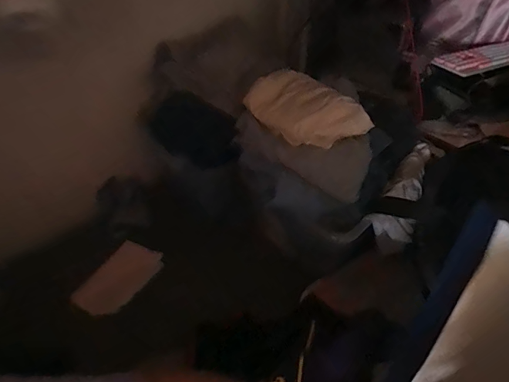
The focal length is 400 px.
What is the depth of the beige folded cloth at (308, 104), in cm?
79.6
